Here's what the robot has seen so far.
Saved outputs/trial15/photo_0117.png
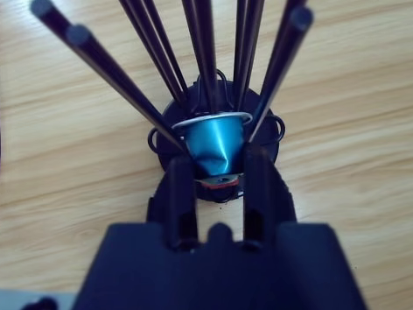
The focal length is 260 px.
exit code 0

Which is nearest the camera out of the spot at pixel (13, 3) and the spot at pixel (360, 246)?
The spot at pixel (360, 246), by the look of it.

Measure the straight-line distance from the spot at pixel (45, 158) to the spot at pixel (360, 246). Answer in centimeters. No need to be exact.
Straight line: 29 centimetres.

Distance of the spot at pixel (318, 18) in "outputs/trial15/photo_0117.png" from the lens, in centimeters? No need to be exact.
It's 25 centimetres away.

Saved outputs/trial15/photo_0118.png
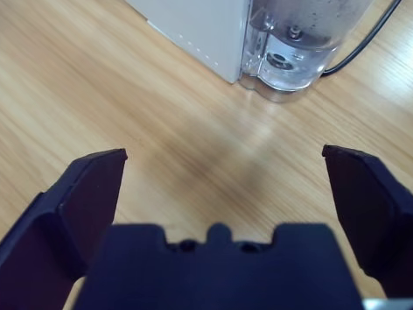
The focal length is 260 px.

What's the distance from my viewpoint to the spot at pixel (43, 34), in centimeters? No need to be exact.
30 centimetres, roughly.

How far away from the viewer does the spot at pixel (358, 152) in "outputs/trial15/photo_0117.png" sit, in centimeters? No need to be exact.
Roughly 23 centimetres from the viewpoint.

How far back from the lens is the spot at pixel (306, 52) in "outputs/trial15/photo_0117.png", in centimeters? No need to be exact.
Looks like 25 centimetres.

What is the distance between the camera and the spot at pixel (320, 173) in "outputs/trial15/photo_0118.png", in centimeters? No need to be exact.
Its depth is about 25 centimetres.

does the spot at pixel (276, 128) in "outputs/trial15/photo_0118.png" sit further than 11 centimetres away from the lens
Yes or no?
yes

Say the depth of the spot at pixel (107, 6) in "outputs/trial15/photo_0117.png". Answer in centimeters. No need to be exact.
27 centimetres from the camera.

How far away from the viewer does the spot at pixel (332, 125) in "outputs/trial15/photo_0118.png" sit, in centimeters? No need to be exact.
Its depth is about 26 centimetres.

